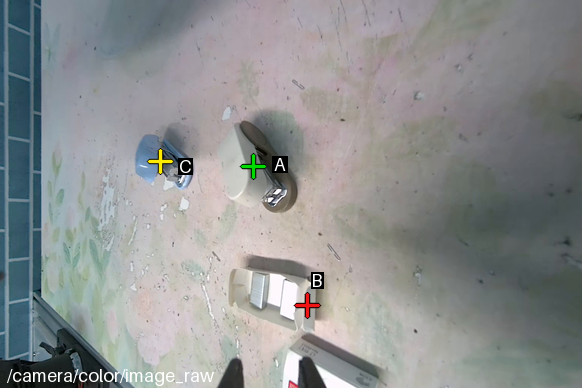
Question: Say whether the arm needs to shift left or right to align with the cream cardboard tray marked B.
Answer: right

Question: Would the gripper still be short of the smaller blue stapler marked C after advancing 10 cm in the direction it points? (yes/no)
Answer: yes

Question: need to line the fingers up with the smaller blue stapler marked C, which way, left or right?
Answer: left

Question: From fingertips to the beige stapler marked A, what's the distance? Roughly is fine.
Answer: 11 cm

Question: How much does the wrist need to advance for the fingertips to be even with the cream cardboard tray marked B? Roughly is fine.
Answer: 6 cm

